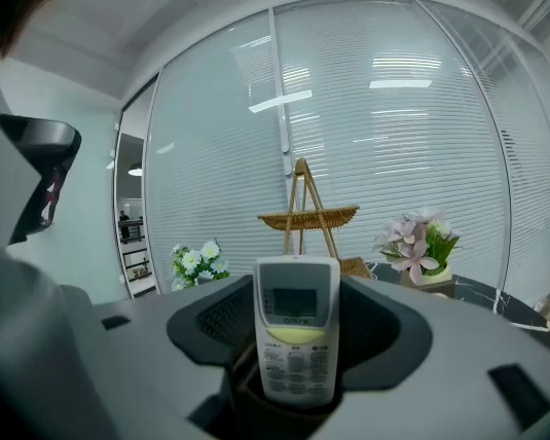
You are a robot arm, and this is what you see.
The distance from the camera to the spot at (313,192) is 10.7 inches.
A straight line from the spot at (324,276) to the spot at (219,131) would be 33.1 inches long.
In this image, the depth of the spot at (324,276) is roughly 3.7 inches.
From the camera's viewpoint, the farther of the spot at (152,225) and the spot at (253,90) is the spot at (152,225).
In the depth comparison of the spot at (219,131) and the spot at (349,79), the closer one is the spot at (349,79).
